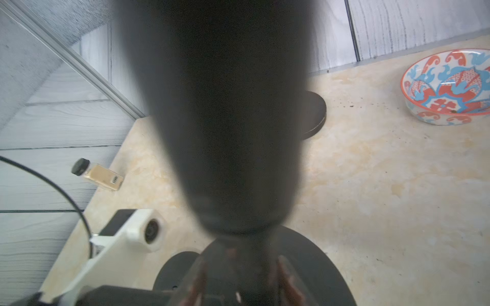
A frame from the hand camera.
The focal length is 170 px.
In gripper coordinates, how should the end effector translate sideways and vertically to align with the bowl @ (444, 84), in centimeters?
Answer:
right: 30.1 cm, up: 7.2 cm
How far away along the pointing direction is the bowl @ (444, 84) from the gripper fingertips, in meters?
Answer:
0.219 m
